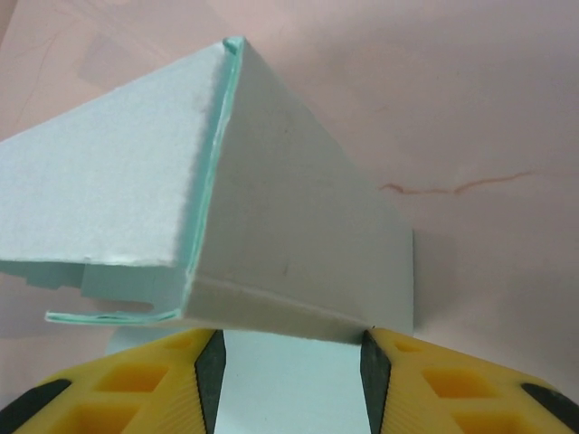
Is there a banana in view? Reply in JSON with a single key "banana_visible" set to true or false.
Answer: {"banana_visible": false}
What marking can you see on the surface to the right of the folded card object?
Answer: A thin, wavy reddish-brown line like a vein or crack runs across the surface.
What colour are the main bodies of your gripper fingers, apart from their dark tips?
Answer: They are yellow.
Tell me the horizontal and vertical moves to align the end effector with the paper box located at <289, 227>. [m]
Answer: Adjust 0.001 m left and 0.040 m up.
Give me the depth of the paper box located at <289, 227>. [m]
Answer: The depth is 0.067 m.
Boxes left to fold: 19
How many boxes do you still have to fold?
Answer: 19 boxes
